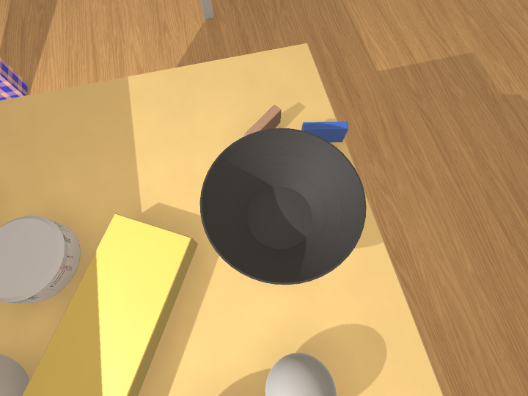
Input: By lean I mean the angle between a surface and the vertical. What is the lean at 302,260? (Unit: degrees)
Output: 36 degrees
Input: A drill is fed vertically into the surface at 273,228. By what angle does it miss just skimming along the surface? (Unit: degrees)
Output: 90 degrees
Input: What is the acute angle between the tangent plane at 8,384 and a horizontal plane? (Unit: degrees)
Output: 90 degrees
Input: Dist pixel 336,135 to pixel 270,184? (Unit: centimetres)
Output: 10.0cm
